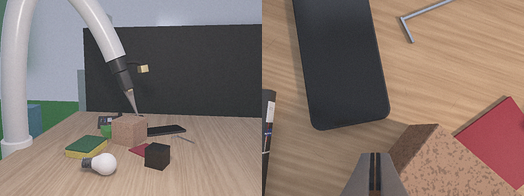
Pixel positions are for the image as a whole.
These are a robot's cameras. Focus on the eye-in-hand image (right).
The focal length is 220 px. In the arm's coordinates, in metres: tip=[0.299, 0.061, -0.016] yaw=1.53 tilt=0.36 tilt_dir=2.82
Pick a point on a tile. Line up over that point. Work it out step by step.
Tile: pixel (507, 143)
Spot straight below the gripper: (368, 147)
Offset right in the picture: about 0.133 m
Offset up in the picture: about 0.003 m
Picture right, in the arm's axes = (cos(yaw), sin(yaw)) = (cos(1.53), sin(1.53)) = (0.041, 0.999)
Picture up, in the arm's axes = (-sin(yaw), cos(yaw)) = (-0.999, 0.041)
Move = offset right * picture right + offset up * picture up = 0.133 * (0.041, 0.999) + 0.003 * (-0.999, 0.041) = (0.002, 0.133) m
Goal = tip + move = (0.299, 0.061) + (0.002, 0.133) = (0.301, 0.194) m
Distance to move = sqrt(0.002^2 + 0.133^2) = 0.133 m
Lined up before moving (within 0.02 m)? 0.133 >= 0.02, so no
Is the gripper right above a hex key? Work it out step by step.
Hex key: pixel (424, 11)
Spot straight below the gripper: (368, 147)
Offset right in the picture: about 0.056 m
Offset up in the picture: about 0.135 m
Picture right, in the arm's axes = (cos(yaw), sin(yaw)) = (cos(1.53), sin(1.53)) = (0.041, 0.999)
Picture up, in the arm's axes = (-sin(yaw), cos(yaw)) = (-0.999, 0.041)
Move = offset right * picture right + offset up * picture up = 0.056 * (0.041, 0.999) + 0.135 * (-0.999, 0.041) = (-0.133, 0.061) m
Goal = tip + move = (0.299, 0.061) + (-0.133, 0.061) = (0.166, 0.122) m
Distance to move = sqrt((-0.133)^2 + 0.061^2) = 0.146 m
Lined up (within 0.02 m)? 0.146 >= 0.02, so no
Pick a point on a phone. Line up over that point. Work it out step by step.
Phone: pixel (340, 58)
Spot straight below the gripper: (368, 147)
Offset right in the picture: about -0.028 m
Offset up in the picture: about 0.082 m
Picture right, in the arm's axes = (cos(yaw), sin(yaw)) = (cos(1.53), sin(1.53)) = (0.041, 0.999)
Picture up, in the arm's axes = (-sin(yaw), cos(yaw)) = (-0.999, 0.041)
Move = offset right * picture right + offset up * picture up = -0.028 * (0.041, 0.999) + 0.082 * (-0.999, 0.041) = (-0.083, -0.025) m
Goal = tip + move = (0.299, 0.061) + (-0.083, -0.025) = (0.216, 0.036) m
Distance to move = sqrt((-0.083)^2 + (-0.025)^2) = 0.087 m
Lined up before moving (within 0.02 m)? 0.087 >= 0.02, so no
